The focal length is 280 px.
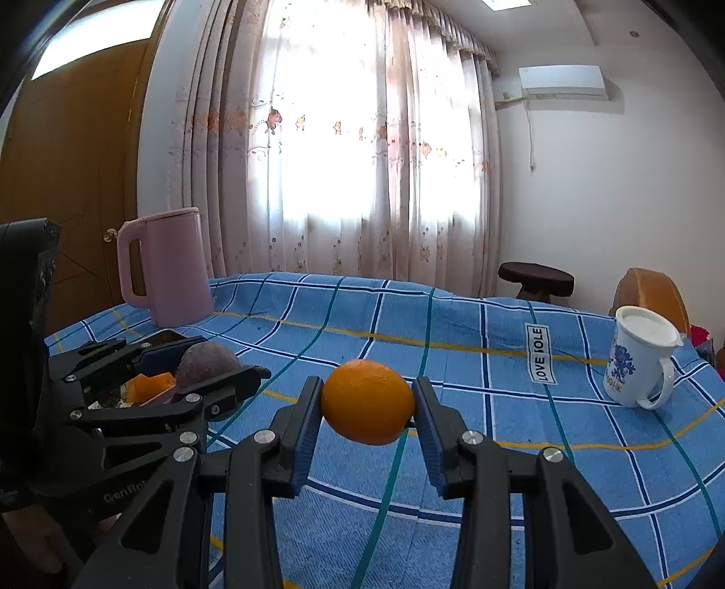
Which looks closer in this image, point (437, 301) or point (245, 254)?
point (437, 301)

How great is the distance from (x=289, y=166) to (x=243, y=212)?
285mm

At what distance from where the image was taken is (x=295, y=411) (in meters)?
0.089

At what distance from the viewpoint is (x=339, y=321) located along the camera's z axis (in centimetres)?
41.8

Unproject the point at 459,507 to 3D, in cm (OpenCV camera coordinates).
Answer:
(6.3, 13.2, 14.7)

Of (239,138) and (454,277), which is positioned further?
(454,277)

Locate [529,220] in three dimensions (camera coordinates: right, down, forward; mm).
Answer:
(1438, -802, 2036)

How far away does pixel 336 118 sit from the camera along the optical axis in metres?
1.110

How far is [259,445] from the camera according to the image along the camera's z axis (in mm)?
71

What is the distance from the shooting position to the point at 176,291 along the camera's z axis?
42.3 centimetres

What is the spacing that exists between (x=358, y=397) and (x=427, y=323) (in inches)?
11.44

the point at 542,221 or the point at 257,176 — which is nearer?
the point at 257,176

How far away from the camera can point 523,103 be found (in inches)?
65.62

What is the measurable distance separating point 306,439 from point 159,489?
0.050 m

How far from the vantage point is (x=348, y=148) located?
1.211 meters

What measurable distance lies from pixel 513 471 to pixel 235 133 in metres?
1.256

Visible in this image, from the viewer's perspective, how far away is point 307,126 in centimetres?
104.7

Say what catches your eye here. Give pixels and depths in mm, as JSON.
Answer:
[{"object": "purple fruit", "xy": [206, 360], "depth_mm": 136}, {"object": "orange", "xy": [368, 402], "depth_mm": 100}]
